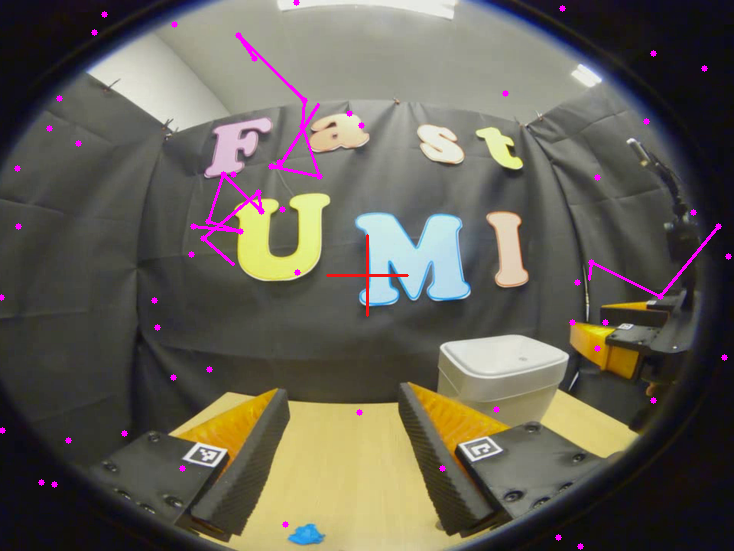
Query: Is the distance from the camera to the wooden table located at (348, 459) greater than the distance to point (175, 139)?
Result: nope
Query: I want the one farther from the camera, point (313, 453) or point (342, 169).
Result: point (342, 169)
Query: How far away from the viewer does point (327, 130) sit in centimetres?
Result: 89.3 cm
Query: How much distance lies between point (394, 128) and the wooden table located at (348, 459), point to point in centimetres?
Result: 133.8 cm
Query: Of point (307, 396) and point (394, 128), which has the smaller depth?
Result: point (307, 396)
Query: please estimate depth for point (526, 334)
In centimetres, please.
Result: 86.8 cm
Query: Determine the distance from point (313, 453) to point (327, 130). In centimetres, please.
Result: 130.3 cm
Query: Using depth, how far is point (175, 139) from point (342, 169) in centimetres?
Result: 102.6 cm
